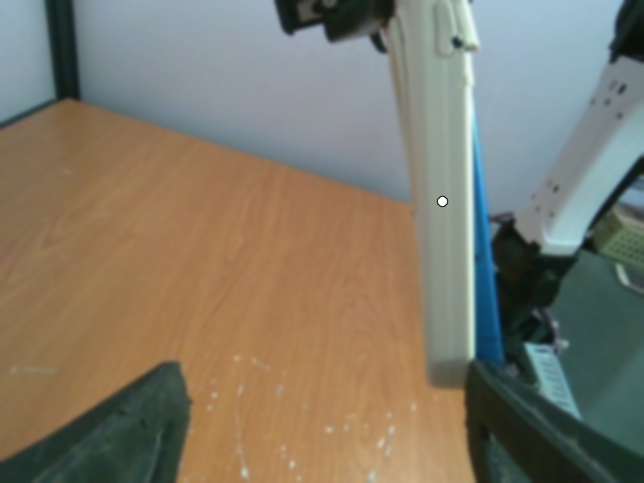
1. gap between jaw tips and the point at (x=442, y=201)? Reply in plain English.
The straight-line distance between the gripper tips and the point at (x=442, y=201) is 5.2 centimeters.
